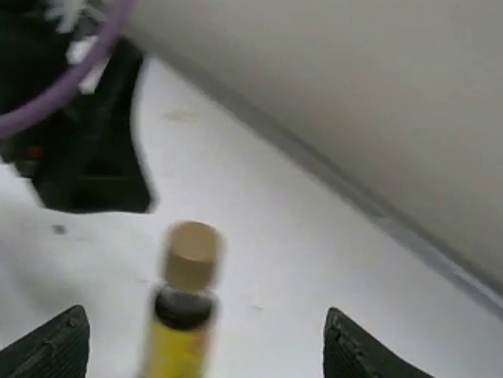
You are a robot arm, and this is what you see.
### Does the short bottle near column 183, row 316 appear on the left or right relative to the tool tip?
Left.

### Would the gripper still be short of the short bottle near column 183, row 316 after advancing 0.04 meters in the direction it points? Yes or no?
Yes.

